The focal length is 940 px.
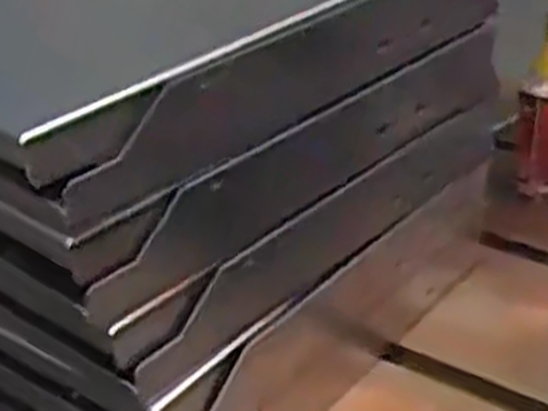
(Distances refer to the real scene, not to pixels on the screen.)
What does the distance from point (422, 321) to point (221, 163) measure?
0.241m

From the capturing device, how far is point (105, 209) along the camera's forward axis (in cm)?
37.7

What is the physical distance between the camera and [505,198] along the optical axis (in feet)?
2.513

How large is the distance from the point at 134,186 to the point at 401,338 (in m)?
0.265

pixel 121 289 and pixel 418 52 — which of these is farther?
pixel 418 52

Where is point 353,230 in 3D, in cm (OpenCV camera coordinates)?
(4.2, 1.4, 50.9)

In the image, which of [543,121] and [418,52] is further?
[543,121]

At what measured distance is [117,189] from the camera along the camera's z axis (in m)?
0.380

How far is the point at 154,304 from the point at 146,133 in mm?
80

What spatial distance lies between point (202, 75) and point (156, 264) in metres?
0.084

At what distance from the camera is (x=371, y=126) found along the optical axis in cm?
49.2

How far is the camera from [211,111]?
41.2 centimetres

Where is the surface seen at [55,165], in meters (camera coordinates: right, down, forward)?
(-0.087, -0.016, 0.373)

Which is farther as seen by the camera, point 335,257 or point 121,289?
point 335,257

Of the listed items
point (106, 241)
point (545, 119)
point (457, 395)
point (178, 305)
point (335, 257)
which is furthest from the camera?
point (545, 119)

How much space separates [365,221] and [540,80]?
10.81 inches

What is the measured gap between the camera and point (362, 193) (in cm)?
50.3

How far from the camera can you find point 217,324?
1.451 ft

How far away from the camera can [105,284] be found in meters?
0.391

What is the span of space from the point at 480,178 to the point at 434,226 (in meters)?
0.055

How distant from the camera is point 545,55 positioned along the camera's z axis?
717 millimetres

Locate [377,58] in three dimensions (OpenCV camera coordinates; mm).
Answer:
(53, -76, 493)

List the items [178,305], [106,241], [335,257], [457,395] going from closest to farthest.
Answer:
[106,241]
[178,305]
[335,257]
[457,395]
